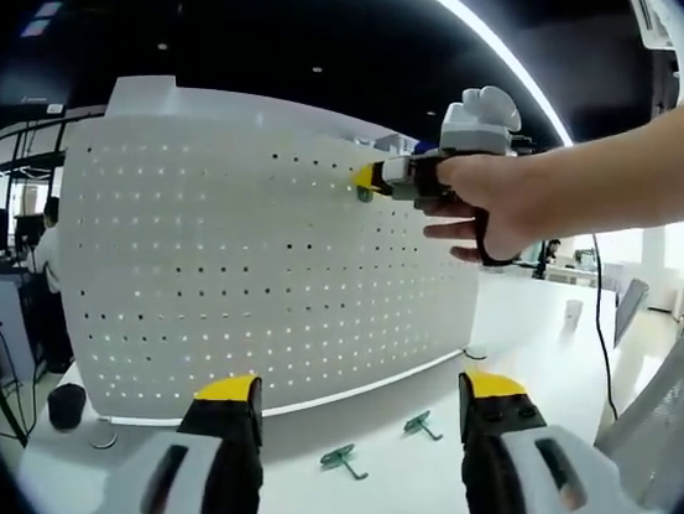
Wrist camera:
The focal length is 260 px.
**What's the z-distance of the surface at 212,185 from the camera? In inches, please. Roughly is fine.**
10 inches

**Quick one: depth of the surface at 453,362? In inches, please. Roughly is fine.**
19 inches

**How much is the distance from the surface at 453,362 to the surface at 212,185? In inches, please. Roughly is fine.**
21 inches

